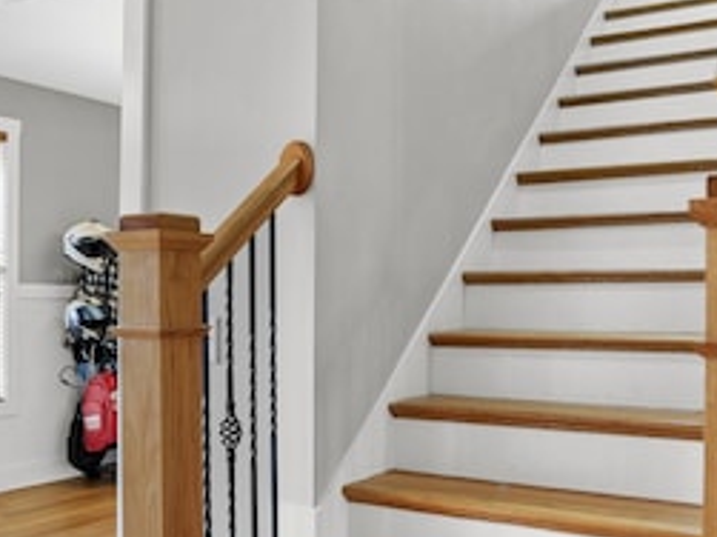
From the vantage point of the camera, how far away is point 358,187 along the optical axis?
7.84 ft

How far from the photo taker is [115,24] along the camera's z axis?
4.64 meters

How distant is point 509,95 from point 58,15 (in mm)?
2376

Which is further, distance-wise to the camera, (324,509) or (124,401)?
(324,509)

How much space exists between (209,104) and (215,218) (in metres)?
0.30

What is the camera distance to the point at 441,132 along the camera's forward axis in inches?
112

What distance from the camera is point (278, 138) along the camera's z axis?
2270mm

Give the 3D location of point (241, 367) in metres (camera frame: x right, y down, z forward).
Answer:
(-0.30, 0.26, 2.34)

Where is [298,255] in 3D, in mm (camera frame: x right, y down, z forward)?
(-145, -28, 2211)

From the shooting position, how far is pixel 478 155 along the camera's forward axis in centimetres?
312

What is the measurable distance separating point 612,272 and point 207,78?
135cm

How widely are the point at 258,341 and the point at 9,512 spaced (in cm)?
354

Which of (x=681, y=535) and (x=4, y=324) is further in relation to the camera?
(x=4, y=324)

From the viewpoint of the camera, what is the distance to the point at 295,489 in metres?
2.24

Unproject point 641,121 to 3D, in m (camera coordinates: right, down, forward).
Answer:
(1.14, -0.59, 3.57)

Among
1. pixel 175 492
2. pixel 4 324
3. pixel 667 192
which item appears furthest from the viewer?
pixel 4 324

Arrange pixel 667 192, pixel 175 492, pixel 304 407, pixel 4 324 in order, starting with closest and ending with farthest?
pixel 175 492, pixel 304 407, pixel 667 192, pixel 4 324

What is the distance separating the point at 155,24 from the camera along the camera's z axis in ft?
8.25

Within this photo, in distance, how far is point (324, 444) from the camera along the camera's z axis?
225cm

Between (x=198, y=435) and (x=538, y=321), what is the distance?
145 cm

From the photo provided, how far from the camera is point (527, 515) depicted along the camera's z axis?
2069 mm

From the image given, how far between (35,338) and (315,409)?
426 centimetres
